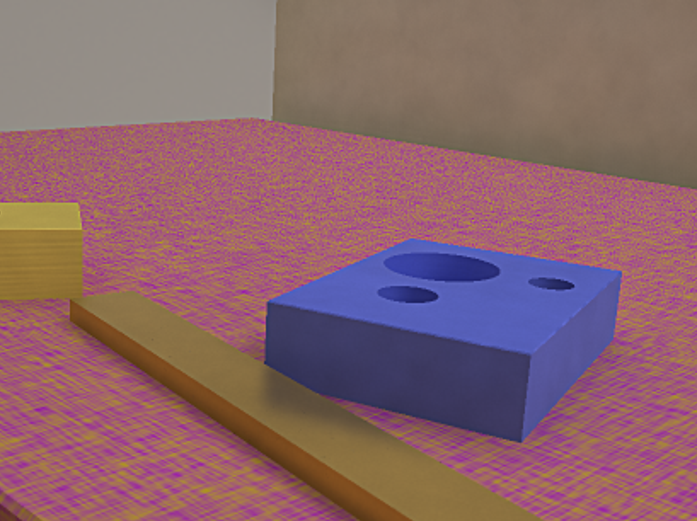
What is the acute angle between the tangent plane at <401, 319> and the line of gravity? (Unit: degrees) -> 89
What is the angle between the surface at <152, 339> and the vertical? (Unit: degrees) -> 89
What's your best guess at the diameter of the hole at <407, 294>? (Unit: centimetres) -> 2.2
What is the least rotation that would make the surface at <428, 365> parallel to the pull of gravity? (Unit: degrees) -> 0
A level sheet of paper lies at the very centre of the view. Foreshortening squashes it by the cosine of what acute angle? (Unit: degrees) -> 76
